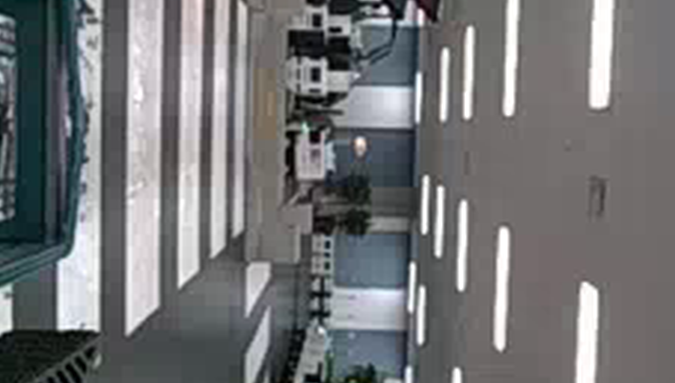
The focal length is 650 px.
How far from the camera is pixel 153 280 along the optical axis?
3673 mm

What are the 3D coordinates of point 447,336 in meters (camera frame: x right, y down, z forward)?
(1.627, 2.154, 9.681)

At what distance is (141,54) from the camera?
3274mm

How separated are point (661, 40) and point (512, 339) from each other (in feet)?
11.697

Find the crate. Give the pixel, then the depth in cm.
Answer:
(66, 105), 47.4 cm

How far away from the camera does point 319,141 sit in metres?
9.604

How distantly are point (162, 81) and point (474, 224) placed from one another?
17.812 ft

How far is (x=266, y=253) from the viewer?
6.885 meters

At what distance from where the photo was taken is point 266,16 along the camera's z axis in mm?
6976

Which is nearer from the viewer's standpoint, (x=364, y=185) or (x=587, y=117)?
(x=587, y=117)

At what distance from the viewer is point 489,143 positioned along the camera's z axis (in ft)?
24.374

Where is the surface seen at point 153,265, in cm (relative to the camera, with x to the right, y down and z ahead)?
(-104.0, 41.7, 366.0)

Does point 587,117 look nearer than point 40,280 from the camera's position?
No

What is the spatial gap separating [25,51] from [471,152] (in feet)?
27.218

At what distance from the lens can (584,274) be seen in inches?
172.05

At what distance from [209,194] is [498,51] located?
3.777 m

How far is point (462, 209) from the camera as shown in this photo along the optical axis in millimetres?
9013

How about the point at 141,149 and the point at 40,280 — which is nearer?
the point at 40,280
